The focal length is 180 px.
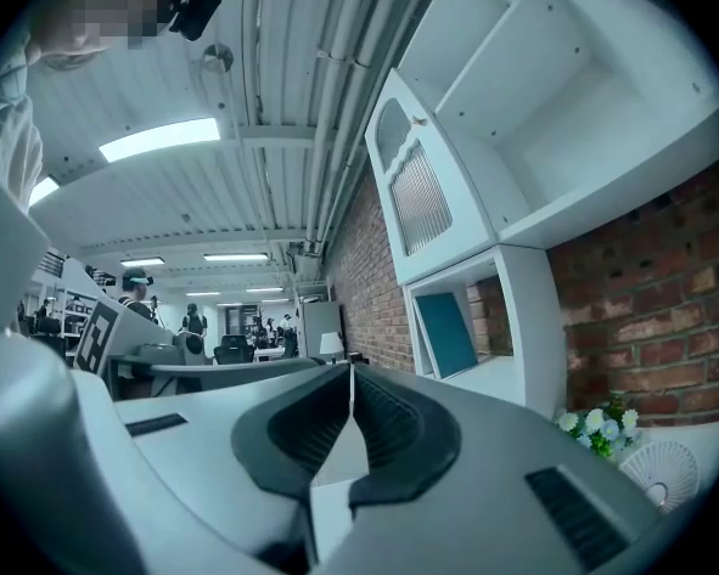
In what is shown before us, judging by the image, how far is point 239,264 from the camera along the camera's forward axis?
3.253 meters

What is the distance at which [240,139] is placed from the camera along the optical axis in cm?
105.8

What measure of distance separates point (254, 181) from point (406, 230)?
2201 millimetres

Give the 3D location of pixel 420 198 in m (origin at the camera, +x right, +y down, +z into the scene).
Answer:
(0.141, -0.204, 0.386)

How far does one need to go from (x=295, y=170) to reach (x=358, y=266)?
4.367ft

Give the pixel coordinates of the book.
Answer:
(445, 332)

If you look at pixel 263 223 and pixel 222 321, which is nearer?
pixel 263 223

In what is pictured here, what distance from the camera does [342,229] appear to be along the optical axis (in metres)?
2.292

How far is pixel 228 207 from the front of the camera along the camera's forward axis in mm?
2097

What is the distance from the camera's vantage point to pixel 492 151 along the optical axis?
1.106 feet

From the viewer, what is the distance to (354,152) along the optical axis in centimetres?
127.3

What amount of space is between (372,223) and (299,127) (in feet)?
3.734

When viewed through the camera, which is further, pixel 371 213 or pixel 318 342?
pixel 318 342

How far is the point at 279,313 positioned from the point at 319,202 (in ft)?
7.475

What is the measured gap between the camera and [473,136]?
1.060 ft

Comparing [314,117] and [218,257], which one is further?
[218,257]

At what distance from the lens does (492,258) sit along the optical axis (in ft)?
0.828

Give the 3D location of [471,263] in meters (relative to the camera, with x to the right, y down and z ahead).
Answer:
(0.195, -0.041, 0.290)
